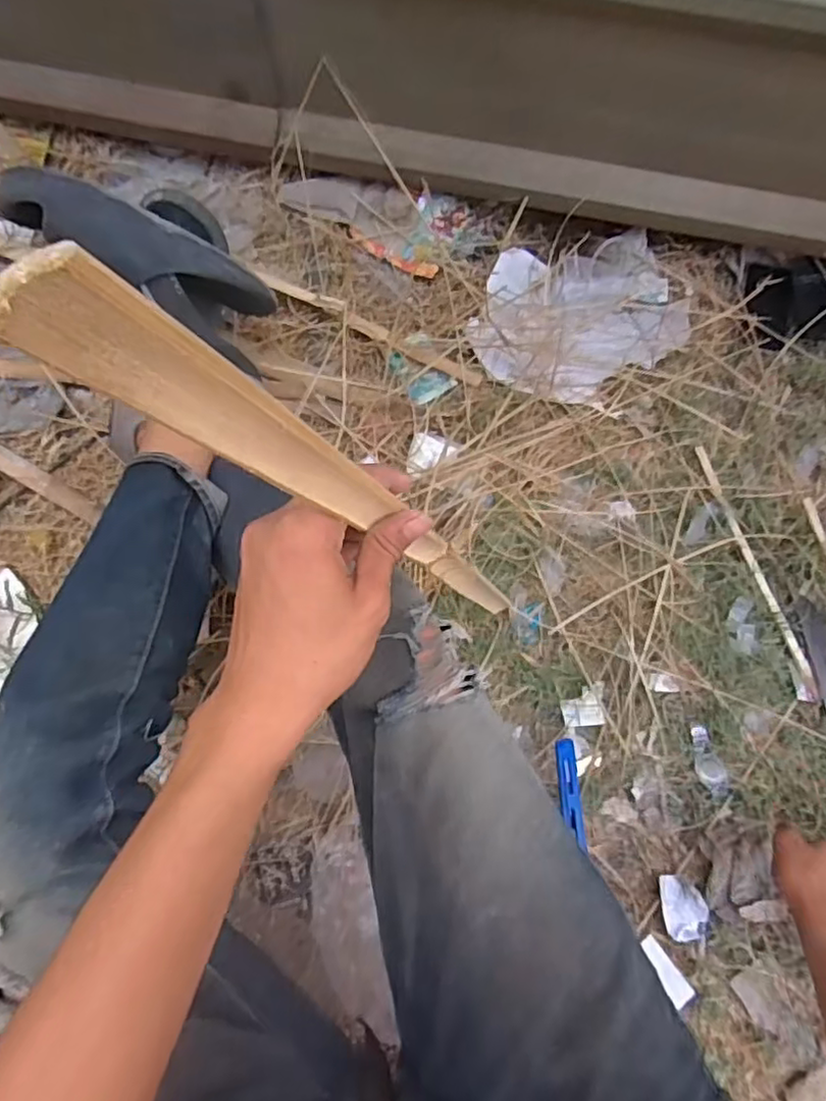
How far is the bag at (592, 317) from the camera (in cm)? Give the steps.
Edge pixels: (466, 327), (691, 327)
True span: about 30.0 cm
Span in the image = 691 - 466 = 225 px
Focal length: about 670 px
Depth = focal length * true span / span in the image = 670 * 30.0 / 225 = 89.3 cm
